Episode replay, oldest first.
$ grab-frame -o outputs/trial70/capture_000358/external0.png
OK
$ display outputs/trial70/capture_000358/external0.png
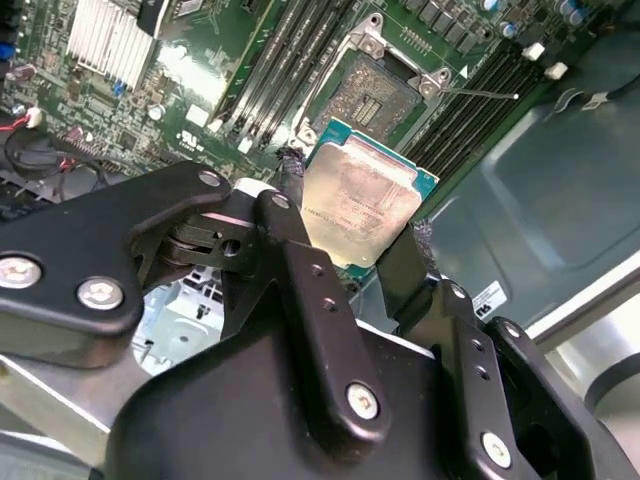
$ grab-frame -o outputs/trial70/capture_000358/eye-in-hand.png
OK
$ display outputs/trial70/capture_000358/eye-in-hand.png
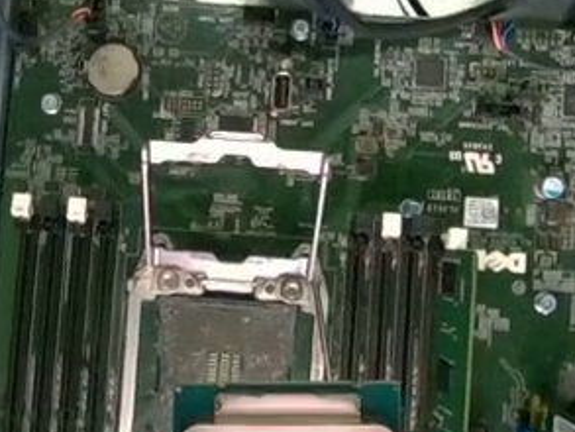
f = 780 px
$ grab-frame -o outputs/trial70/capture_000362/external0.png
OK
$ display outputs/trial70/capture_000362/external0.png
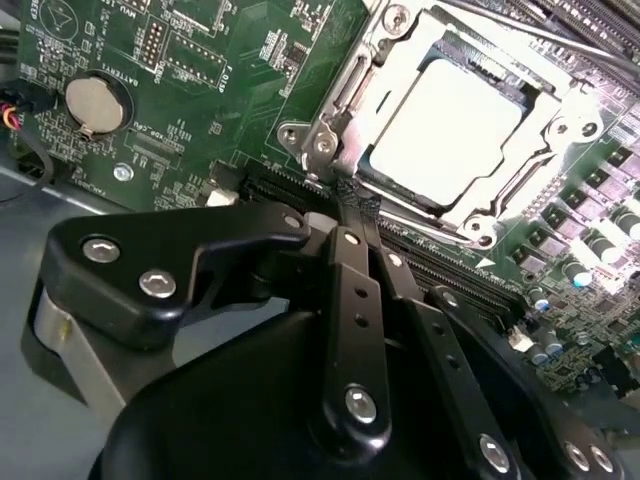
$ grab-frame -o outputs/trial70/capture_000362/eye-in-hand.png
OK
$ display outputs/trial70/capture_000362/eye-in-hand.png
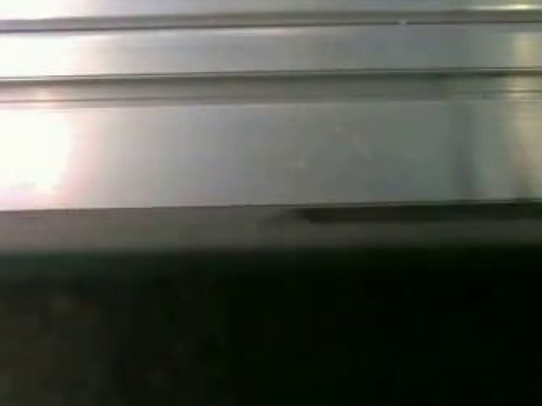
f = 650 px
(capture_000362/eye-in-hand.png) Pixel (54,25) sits 7.9 in from the camera.
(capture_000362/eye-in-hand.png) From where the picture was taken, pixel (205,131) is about 8.3 in away.
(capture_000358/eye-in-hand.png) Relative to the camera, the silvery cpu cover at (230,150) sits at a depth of 9.8 in.
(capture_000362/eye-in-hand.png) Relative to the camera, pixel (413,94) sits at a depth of 8.1 in.
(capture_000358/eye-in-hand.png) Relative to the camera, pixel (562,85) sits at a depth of 12.0 in.
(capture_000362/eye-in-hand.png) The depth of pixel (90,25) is 7.9 in.
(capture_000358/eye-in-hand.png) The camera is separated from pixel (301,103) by 11.8 in.
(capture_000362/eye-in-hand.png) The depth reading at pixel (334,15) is 7.8 in.
